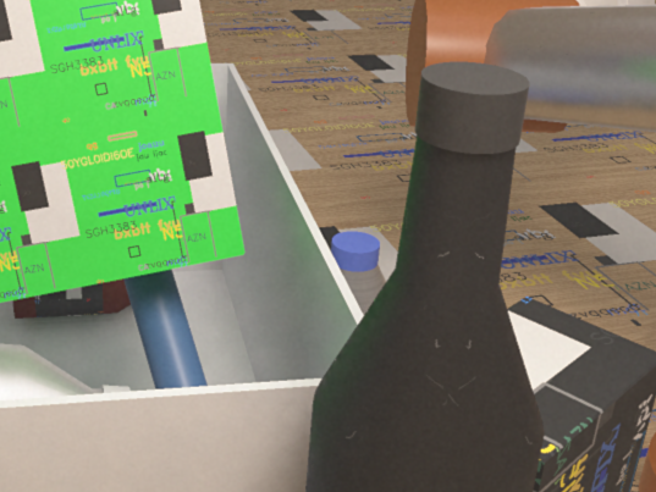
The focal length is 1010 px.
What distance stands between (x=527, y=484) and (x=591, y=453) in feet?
0.290

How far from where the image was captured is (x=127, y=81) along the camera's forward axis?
0.436m

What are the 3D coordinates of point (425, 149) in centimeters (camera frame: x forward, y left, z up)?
(28.7, -2.8, 2.7)

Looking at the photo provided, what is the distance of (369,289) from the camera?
62.6 centimetres

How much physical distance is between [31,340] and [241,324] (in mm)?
146

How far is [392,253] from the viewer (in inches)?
33.40

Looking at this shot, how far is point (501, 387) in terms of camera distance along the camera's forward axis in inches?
12.12

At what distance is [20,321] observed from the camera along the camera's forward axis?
0.704 meters

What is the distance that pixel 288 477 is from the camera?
391 millimetres

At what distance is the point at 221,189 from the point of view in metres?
0.452

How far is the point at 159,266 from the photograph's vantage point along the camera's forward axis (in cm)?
45.3

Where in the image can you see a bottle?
[436,342]

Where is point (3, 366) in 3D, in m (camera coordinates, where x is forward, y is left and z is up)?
(0.451, 0.148, -0.055)
